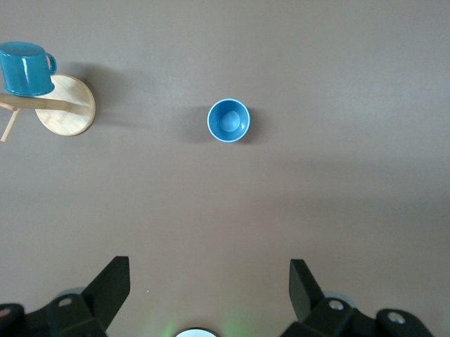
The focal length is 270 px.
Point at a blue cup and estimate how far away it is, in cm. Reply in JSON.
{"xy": [27, 70], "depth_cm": 44.0}
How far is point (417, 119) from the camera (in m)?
0.595
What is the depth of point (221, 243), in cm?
65.6
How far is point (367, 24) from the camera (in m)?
0.561
